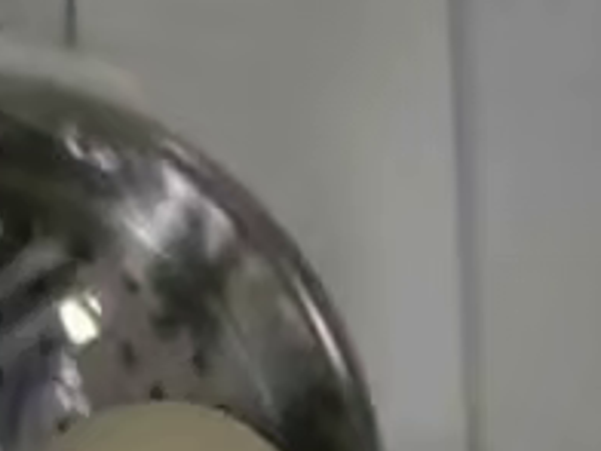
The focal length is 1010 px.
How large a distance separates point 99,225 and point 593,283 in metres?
0.297

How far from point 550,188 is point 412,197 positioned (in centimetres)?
9.0

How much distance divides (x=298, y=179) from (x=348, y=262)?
2.45 inches

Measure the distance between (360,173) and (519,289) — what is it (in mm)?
126

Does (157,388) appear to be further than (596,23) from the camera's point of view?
No

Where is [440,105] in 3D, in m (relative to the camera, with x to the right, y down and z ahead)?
(0.092, -0.081, 0.738)

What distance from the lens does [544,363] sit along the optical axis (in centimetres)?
61.9

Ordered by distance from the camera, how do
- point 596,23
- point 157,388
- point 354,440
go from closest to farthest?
point 354,440
point 157,388
point 596,23

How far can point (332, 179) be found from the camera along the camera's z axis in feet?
2.223

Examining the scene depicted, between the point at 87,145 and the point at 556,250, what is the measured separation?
335mm

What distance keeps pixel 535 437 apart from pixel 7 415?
342 mm

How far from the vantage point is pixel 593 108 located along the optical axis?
63.1cm

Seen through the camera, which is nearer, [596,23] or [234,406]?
[234,406]

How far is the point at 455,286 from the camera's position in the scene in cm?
68.8

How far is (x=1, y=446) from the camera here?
0.382m

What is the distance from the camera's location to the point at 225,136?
2.151 feet

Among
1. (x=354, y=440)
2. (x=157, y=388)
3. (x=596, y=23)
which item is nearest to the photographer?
(x=354, y=440)

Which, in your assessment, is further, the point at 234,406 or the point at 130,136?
the point at 234,406

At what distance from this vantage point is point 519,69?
0.708 metres

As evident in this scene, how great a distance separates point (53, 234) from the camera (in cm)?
42.7

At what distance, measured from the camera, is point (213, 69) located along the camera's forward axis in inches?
26.41

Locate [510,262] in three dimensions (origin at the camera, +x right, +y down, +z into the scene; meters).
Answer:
(0.129, 0.025, 0.673)

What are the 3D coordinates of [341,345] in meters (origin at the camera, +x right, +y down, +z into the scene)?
(0.014, 0.045, 0.381)
